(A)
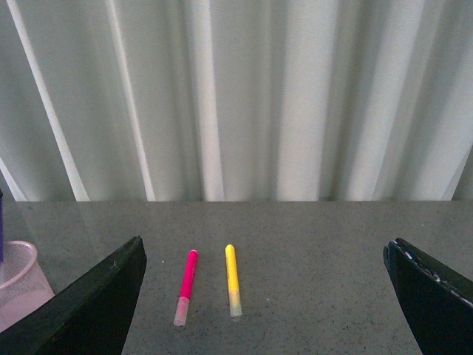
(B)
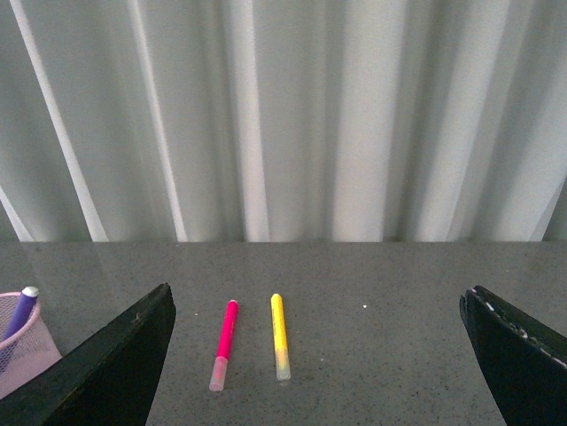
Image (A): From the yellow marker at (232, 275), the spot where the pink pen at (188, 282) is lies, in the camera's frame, 2.6 inches left, 0.3 inches down and 0.4 inches back.
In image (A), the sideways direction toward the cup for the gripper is left.
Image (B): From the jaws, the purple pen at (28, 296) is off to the left as seen in the photo.
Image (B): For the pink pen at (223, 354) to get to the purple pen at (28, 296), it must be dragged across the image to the left.
